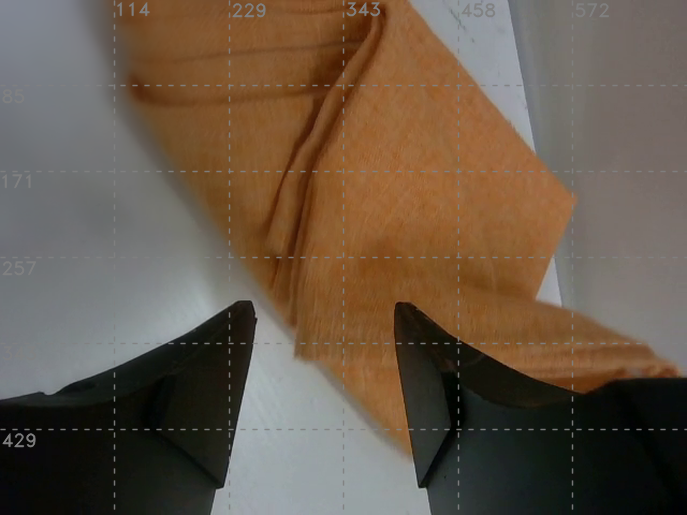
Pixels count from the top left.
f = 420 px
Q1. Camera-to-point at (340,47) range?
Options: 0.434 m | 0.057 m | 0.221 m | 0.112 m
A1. 0.221 m

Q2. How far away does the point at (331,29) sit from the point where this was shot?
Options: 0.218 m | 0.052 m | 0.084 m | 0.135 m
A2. 0.218 m

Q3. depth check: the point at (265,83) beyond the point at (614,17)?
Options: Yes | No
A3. No

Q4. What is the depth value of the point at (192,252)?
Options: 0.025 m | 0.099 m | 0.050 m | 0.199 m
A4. 0.199 m

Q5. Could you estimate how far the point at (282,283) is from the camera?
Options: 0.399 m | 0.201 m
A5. 0.201 m

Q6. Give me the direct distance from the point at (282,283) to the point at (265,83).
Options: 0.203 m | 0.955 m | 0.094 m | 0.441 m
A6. 0.094 m

